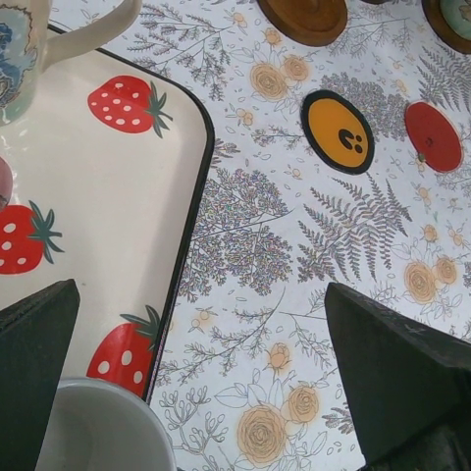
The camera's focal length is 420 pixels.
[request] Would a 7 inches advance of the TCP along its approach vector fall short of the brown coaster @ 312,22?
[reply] yes
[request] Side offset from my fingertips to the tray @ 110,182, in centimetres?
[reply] left: 6.7 centimetres
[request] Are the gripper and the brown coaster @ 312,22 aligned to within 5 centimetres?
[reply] no
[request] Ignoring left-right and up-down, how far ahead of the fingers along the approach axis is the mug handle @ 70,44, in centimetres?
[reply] 17.7 centimetres
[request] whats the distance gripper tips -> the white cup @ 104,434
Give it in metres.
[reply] 0.120 metres
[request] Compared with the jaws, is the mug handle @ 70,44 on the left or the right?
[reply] left
